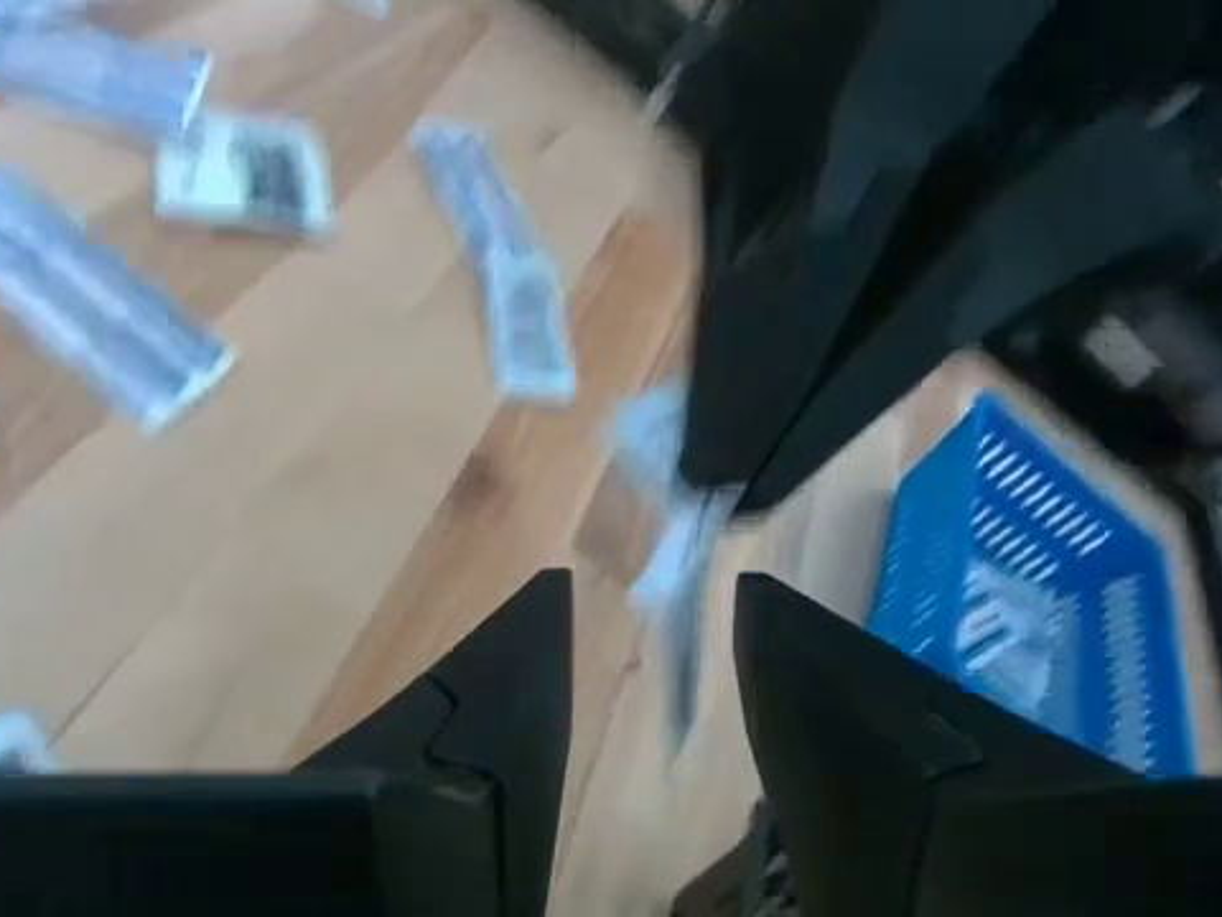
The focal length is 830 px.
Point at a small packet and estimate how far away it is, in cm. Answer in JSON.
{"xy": [245, 174], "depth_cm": 28.3}
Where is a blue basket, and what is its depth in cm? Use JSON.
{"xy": [1001, 520], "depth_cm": 37.3}
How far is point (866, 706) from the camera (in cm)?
6.9
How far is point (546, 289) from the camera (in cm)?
33.1
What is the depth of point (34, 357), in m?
0.22
